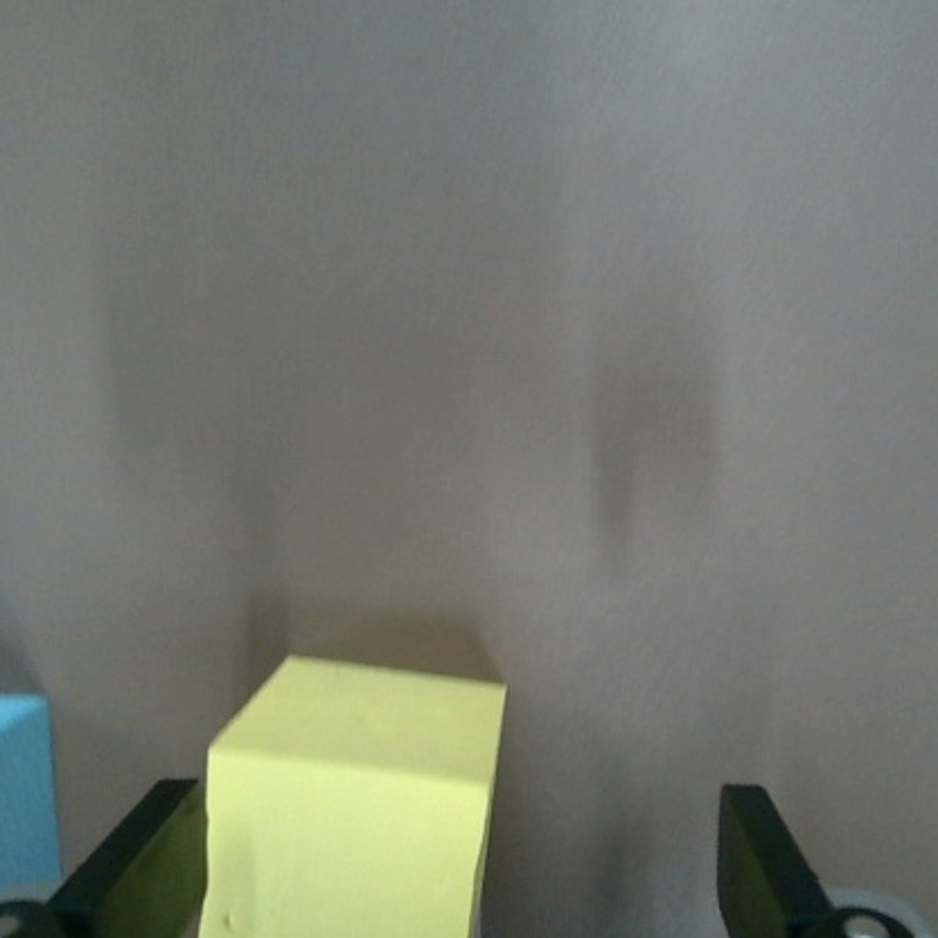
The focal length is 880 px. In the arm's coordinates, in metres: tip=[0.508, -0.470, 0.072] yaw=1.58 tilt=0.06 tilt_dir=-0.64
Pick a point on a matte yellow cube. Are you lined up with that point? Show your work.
Matte yellow cube: pixel (352, 776)
Where the gripper would land: (468, 797)
Gap right in the image ~ -0.023 m
Gap up in the image ~ 0.005 m
Image right, in the arm's axes = (cos(yaw), sin(yaw)) = (cos(1.58), sin(1.58)) = (-0.009, 1.000)
Image up, in the arm's axes = (-sin(yaw), cos(yaw)) = (-1.000, -0.009)
Move = gap right * image right + gap up * image up = -0.023 * (-0.009, 1.000) + 0.005 * (-1.000, -0.009) = (-0.005, -0.023) m
Goal = tip + move = (0.508, -0.470) + (-0.005, -0.023) = (0.503, -0.493) m
Distance to move = sqrt((-0.005)**2 + (-0.023)**2) = 0.024 m
Lined up (within 0.02 m)? 0.024 >= 0.02, so no
